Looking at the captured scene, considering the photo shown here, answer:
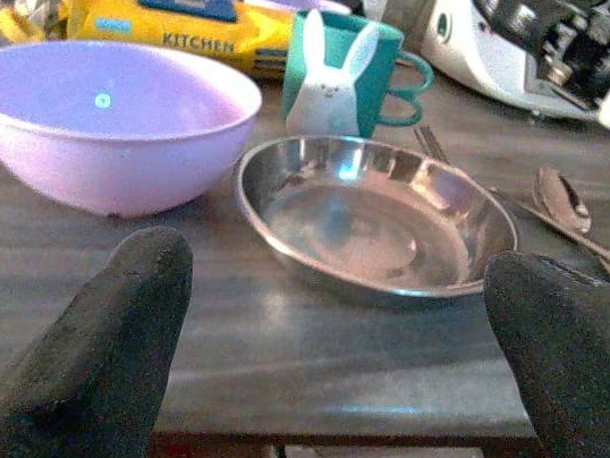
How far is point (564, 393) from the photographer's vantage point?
7.3 centimetres

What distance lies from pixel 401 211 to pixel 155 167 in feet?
0.523

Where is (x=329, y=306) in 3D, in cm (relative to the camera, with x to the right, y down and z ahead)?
(1.2, 3.7, 21.7)

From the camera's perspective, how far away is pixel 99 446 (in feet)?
0.202

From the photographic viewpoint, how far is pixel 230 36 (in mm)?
420

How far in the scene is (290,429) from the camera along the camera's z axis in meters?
0.171

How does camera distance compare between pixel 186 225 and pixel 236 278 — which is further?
pixel 186 225

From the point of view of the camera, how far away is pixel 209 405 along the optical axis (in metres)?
0.165

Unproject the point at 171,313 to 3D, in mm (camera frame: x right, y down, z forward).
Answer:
(-26, 16, 89)

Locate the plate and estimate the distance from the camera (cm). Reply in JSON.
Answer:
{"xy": [378, 215], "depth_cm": 28.6}

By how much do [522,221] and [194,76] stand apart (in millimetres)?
246

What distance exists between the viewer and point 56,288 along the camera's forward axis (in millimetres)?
193

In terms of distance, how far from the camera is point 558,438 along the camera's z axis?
75 millimetres

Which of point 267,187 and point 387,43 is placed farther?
point 387,43

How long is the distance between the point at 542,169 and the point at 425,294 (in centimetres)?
23.1

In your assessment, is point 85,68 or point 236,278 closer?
point 236,278

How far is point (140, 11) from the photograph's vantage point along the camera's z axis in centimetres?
40.0

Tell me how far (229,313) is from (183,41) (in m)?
0.297
